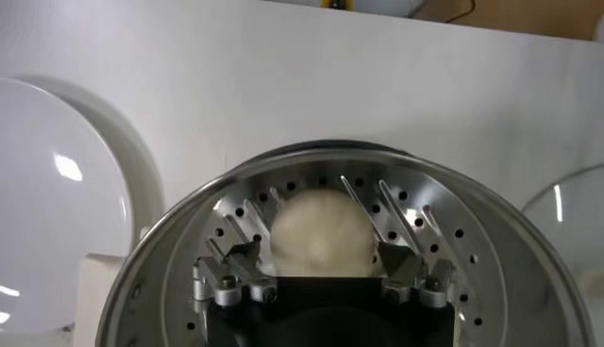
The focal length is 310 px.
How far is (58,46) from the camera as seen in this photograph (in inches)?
14.33

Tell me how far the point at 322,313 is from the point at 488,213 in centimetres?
15.7

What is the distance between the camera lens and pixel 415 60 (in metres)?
0.362

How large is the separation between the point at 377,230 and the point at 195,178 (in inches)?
9.56

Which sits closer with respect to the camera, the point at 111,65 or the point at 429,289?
the point at 429,289

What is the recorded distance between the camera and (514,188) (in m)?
0.380

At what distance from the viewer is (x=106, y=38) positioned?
36.2cm

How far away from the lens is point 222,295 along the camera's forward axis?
0.457 ft

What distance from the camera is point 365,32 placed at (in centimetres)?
36.0

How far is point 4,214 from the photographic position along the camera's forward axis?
1.291ft

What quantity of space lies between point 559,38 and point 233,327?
456 millimetres

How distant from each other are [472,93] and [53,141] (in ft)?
1.678

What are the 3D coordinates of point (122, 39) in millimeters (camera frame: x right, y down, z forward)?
(-217, -160, 362)

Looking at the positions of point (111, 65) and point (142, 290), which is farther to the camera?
point (111, 65)

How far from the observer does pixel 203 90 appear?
370mm

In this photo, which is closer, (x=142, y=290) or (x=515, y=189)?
(x=142, y=290)

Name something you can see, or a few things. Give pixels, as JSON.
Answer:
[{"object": "smooth cream bun", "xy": [321, 232]}]

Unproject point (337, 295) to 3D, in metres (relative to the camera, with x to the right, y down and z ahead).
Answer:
(0.016, 0.060, 0.154)
